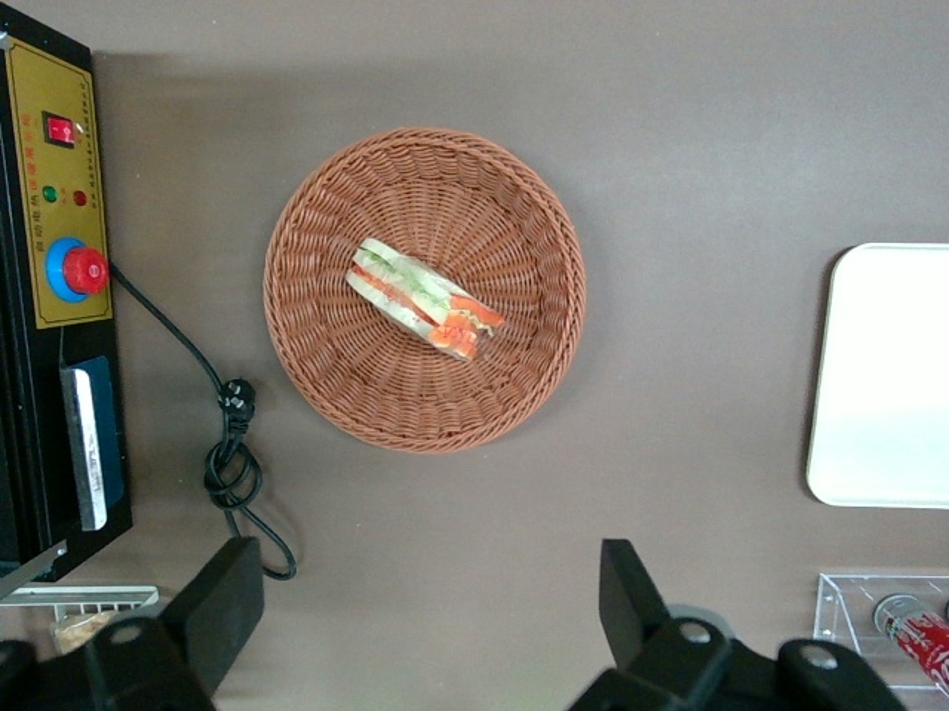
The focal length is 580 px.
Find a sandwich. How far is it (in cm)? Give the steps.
Pixel: (424, 298)
Opposite edges: (403, 326), (436, 275)
Span in pixels = sqrt((436 - 403)**2 + (326 - 275)**2) = 61 px
Physical span ~ 5.0 cm
Distance from the camera = focal length * physical span / span in pixels = 580 * 5.0 / 61 = 47.5 cm
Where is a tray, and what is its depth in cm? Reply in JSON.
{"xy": [885, 378], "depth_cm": 56.8}
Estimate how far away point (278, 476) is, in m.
0.614
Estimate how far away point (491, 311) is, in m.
0.514
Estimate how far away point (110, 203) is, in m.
0.570
